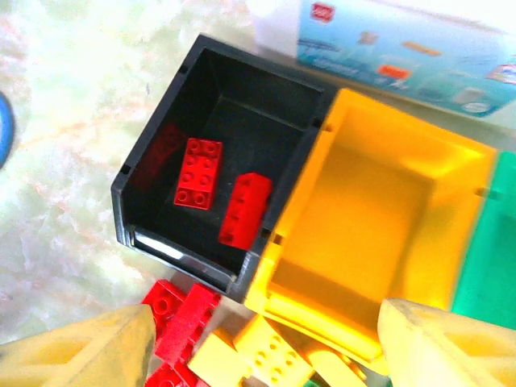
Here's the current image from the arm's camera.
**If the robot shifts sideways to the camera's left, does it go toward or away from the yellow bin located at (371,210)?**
away from

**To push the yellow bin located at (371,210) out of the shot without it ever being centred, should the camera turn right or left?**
left

